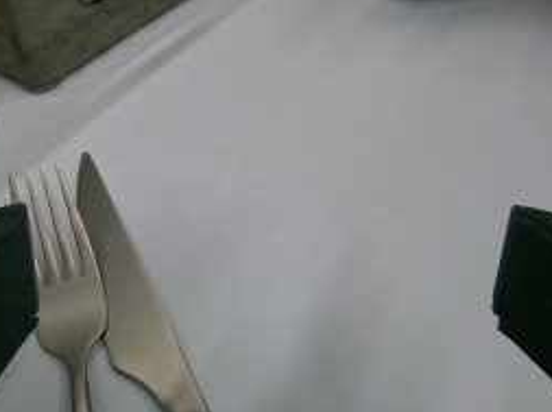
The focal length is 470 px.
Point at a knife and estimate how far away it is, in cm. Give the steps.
Pixel: (140, 341)
Opposite edges: (108, 324), (158, 301)
Size in the image = sqrt((158 - 108)^2 + (324 - 301)^2) = 55 px
Physical size ≈ 1.7 cm
Depth = focal length * physical size / size in the image = 470 * 1.7 / 55 = 14.5 cm
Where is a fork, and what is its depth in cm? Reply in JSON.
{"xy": [70, 288], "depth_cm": 16.1}
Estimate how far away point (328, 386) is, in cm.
14.4
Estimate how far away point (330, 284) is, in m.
0.17
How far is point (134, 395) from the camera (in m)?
0.14
